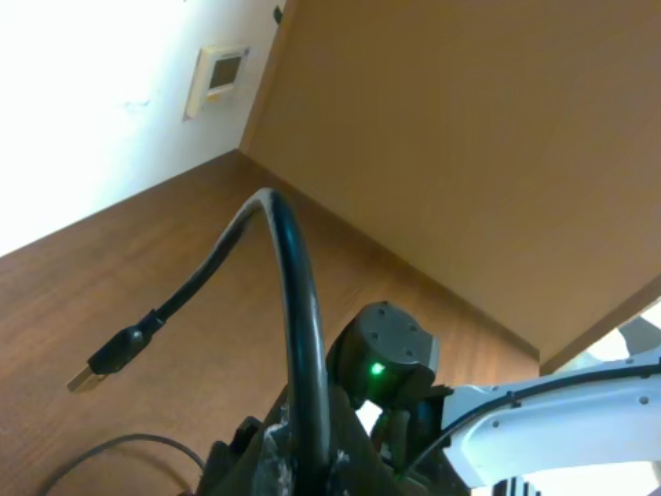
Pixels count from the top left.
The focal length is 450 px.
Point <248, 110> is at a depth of 97.3 cm.
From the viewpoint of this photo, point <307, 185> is 101.2 cm away.
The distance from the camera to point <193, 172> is 89.9 cm.
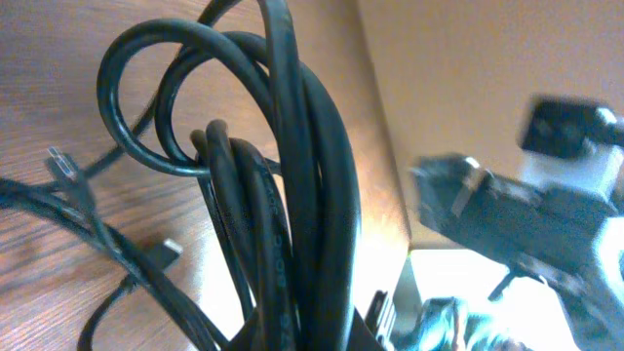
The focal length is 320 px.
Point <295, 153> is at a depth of 6.9 cm.
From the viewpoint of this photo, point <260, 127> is 36.6 cm away.
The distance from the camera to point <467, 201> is 24.3 cm.
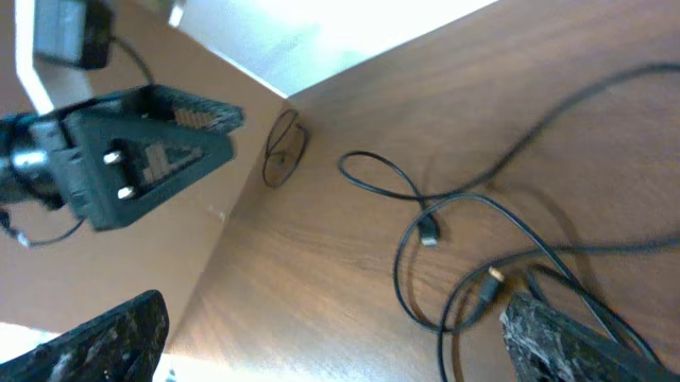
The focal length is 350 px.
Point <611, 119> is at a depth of 29.2 cm.
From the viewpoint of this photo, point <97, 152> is 17.7 cm away.
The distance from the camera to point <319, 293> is 50.9 cm.
